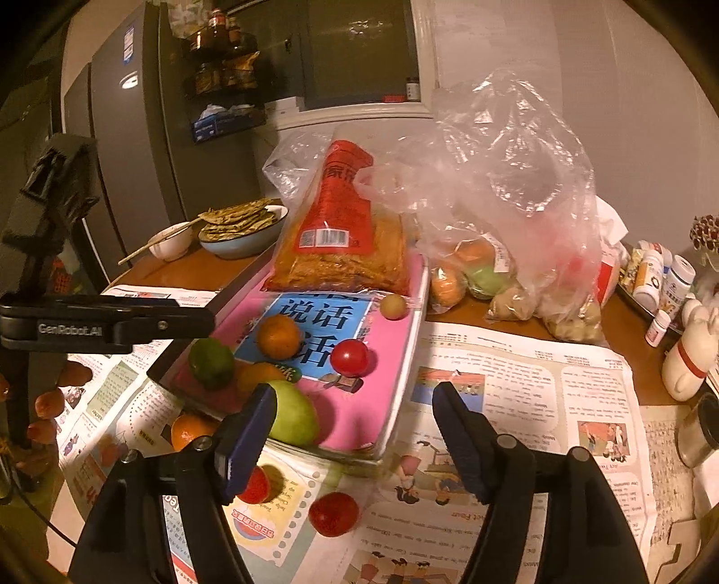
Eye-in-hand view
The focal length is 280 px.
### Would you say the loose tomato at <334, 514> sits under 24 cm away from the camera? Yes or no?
yes

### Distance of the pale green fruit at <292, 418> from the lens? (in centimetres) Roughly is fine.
16 cm

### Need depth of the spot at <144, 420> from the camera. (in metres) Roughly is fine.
0.20 m

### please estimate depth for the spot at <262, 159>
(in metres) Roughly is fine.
1.22 m

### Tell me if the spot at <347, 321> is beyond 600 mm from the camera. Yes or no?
no

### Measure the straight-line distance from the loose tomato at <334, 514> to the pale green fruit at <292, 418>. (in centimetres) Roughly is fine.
7 cm

